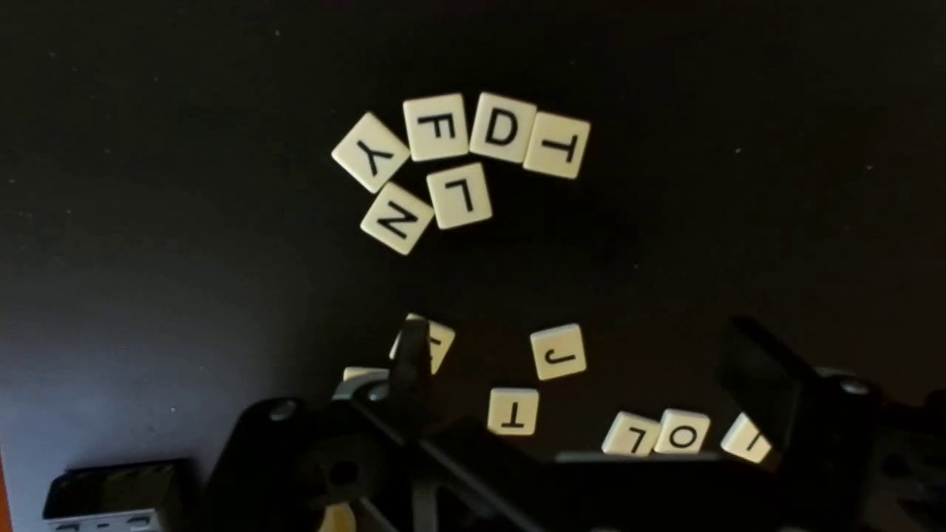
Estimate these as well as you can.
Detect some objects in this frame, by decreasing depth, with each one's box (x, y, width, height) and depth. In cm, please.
- white letter tile: [654, 409, 56, 45]; 22.1 cm
- white letter tile: [602, 412, 59, 45]; 22.0 cm
- white letter tile: [530, 324, 56, 57]; 20.6 cm
- white letter tile: [361, 183, 73, 73]; 18.5 cm
- white letter tile: [427, 163, 65, 66]; 18.5 cm
- white letter tile: [523, 112, 68, 67]; 18.1 cm
- white letter tile: [470, 92, 67, 71]; 17.8 cm
- white letter tile: [332, 112, 77, 82]; 17.7 cm
- white letter tile: [403, 93, 66, 69]; 17.6 cm

